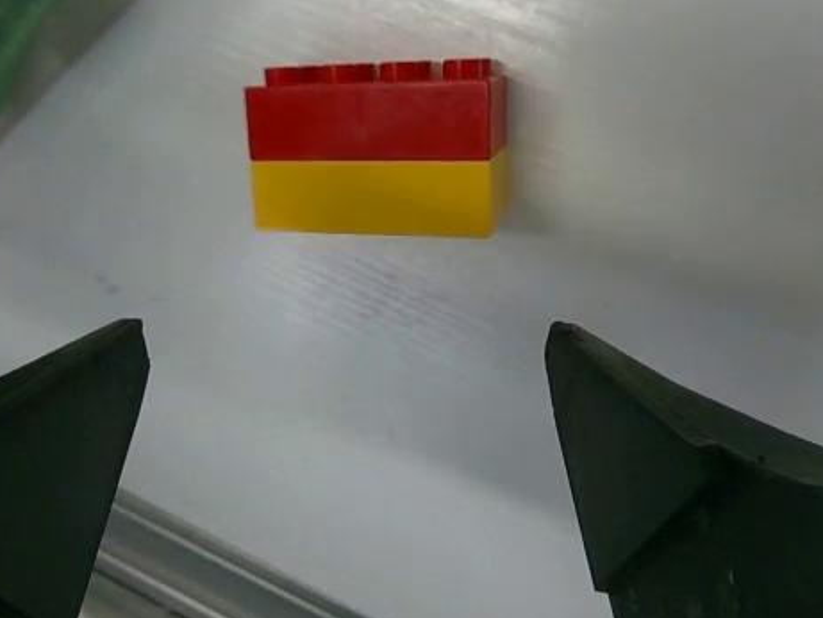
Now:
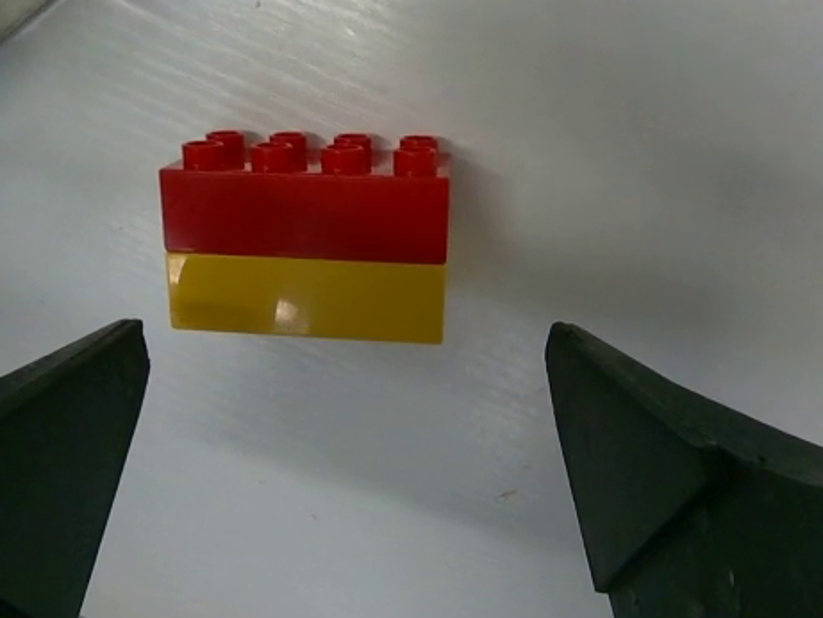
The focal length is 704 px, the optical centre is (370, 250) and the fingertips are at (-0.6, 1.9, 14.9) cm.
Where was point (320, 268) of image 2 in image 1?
[378, 169]
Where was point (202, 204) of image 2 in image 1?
[280, 115]
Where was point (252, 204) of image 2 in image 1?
[320, 113]
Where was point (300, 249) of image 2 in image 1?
[361, 152]
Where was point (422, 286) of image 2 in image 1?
[469, 182]
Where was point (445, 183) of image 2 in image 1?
[488, 84]
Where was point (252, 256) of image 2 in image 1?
[321, 160]
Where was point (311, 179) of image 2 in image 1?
[370, 87]
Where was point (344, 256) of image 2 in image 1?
[399, 156]
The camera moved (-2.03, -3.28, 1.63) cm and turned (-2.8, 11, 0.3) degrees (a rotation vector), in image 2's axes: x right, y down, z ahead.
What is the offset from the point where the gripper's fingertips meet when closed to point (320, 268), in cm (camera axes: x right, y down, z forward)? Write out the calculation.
Same point in image 1: (378, 169)
Lens distortion: small
With the camera's turn undone = (378, 169) rotated by (2.8, -11, -0.3) degrees = (240, 132)
Shift in y = 132 - 268 = -136 px
Pixels from centre = 132 - 250 = -118 px
Depth = (focal length * move down - pixels from centre * move ahead) / shift = (704 * (-3.28) - (-118) * 1.63) / (-136) = (-2309.12 - (-192.34)) / (-136) = -2116.78 / (-136) = 15.6 cm
Right of the camera = (x - centre x) * depth / focal length = (320 - 370) * 15.6 / 704 = -1.1 cm
Down from the camera = (y - centre y) * depth / focal length = (268 - 250) * 15.6 / 704 = 0.4 cm
Offset = (right, down, depth) - fingertips = (-1.1, 0.4, 15.6) - (-0.6, 1.9, 14.9) = (-0.5, -1.5, 0.7) cm
Between the fingers? no
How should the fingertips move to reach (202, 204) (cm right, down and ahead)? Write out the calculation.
Same point in image 1: (280, 115)
Lens distortion: small
With the camera's turn undone = (280, 115) rotated by (2.8, -11, -0.3) degrees = (135, 73)
Shift in y = 73 - 204 = -131 px
Pixels from centre = 73 - 250 = -177 px
Depth = (focal length * move down - pixels from centre * move ahead) / shift = (704 * (-3.28) - (-177) * 1.63) / (-131) = (-2309.12 - (-288.51)) / (-131) = -2020.61 / (-131) = 15.4 cm
Right of the camera = (x - centre x) * depth / focal length = (202 - 370) * 15.4 / 704 = -3.7 cm
Down from the camera = (y - centre y) * depth / focal length = (204 - 250) * 15.4 / 704 = -1.0 cm
Offset = (right, down, depth) - fingertips = (-3.7, -1.0, 15.4) - (-0.6, 1.9, 14.9) = (-3.1, -2.9, 0.5) cm
Between the fingers? no
